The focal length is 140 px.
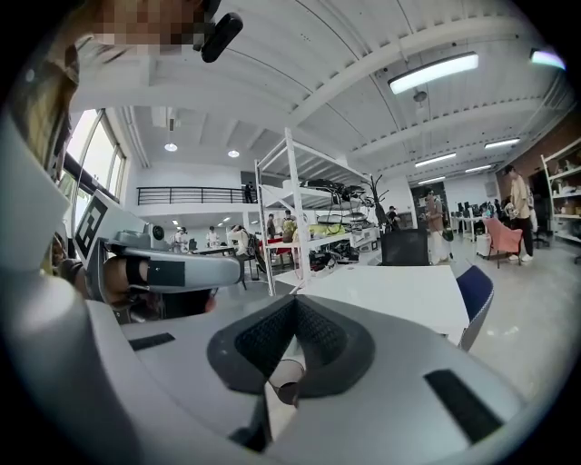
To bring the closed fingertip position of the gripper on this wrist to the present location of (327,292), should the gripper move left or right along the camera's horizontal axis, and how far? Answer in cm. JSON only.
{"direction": "right", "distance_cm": 18.7}

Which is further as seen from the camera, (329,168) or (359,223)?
(359,223)

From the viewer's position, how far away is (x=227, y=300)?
171.2 cm

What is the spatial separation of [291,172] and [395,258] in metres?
1.353

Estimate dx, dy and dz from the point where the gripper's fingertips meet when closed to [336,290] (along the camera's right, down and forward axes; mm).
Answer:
(242, 298, 623)

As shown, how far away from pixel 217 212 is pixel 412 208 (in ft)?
26.875

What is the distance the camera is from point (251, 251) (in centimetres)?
275.5

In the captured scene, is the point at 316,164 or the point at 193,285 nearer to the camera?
the point at 193,285

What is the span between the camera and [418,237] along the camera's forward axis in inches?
44.19

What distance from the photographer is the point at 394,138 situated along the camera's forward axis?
87.74 inches

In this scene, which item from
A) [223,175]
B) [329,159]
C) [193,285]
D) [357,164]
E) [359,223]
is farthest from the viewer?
[223,175]

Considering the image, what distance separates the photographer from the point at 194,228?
5683mm

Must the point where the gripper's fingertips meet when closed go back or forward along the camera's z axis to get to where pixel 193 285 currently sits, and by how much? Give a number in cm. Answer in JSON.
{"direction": "back", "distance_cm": 2.2}

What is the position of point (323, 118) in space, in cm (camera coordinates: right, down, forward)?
(48.1, -187.0, 193.4)

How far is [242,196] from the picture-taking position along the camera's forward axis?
6.879m

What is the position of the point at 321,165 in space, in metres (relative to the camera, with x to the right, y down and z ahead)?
(0.319, -0.759, 1.549)

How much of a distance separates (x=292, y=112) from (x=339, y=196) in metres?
1.582

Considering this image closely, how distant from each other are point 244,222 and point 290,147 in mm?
6356

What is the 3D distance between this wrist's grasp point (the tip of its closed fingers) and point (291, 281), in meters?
1.230

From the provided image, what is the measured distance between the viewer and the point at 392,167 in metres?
3.903

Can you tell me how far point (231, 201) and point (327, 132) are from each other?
567.4cm

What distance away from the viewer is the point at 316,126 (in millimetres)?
2140

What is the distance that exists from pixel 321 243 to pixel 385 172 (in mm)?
4827

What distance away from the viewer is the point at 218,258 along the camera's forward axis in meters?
0.100

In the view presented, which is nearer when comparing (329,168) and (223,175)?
(329,168)

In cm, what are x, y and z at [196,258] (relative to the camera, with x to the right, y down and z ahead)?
(-7.6, 2.3, 9.1)

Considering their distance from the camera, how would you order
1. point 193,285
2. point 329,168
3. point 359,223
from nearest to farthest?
point 193,285
point 329,168
point 359,223
